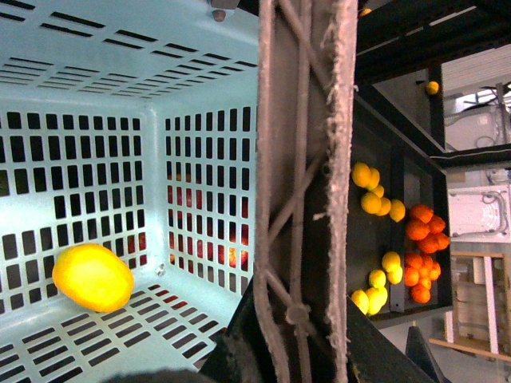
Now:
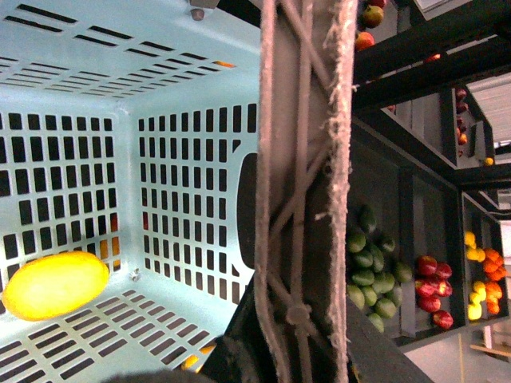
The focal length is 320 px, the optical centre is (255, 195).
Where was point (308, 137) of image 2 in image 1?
moved
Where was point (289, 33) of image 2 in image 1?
moved
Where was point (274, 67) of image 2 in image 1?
moved
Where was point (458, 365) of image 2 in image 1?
moved
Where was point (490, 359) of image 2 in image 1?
on the gripper
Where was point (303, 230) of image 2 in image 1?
moved
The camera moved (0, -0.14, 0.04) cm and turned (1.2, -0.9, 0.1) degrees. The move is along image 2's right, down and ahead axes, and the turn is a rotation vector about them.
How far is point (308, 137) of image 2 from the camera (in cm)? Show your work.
Same point in image 1: it moved, so can't triangulate
Depth by eye ≈ 7.3 cm
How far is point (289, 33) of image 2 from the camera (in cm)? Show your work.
Same point in image 1: it moved, so can't triangulate
Depth by eye ≈ 7.2 cm
